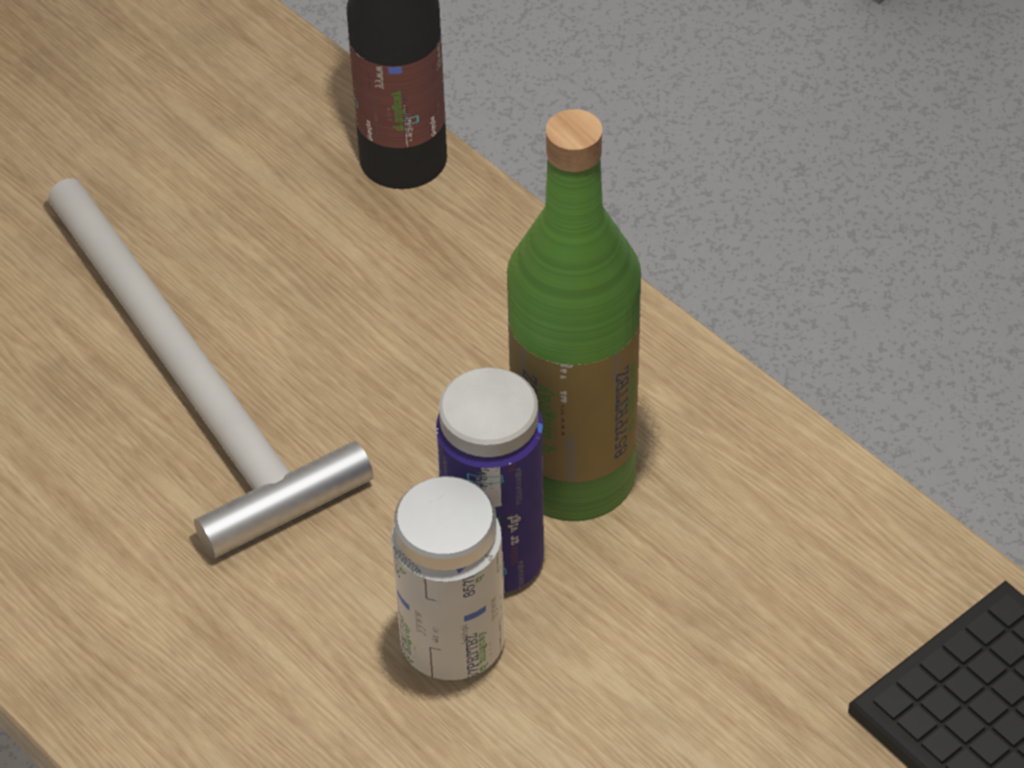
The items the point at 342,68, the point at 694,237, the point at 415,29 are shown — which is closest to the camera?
the point at 415,29

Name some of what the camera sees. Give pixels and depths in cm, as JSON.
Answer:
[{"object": "hammer", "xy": [209, 394], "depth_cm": 169.3}]

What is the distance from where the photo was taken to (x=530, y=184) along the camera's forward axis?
2.81m

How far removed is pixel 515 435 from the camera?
151.2cm

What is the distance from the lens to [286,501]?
1.64 meters

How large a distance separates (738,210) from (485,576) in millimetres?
1317

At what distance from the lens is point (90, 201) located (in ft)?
5.91

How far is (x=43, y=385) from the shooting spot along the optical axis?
1.73 m

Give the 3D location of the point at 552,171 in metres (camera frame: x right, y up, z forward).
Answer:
(0.022, 0.114, 1.461)

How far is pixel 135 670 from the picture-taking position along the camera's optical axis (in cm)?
159.5

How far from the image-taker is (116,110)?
6.188 feet

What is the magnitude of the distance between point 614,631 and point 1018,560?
3.209 ft

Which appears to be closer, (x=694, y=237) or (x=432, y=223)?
(x=432, y=223)

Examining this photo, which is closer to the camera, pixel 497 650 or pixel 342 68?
pixel 497 650

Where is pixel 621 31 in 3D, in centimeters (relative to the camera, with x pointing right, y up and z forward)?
(11.8, 38.1, 294.5)

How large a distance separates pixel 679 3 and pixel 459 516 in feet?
5.12

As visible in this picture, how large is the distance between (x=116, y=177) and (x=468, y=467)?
1.456ft

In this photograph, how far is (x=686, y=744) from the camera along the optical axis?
1.56 m
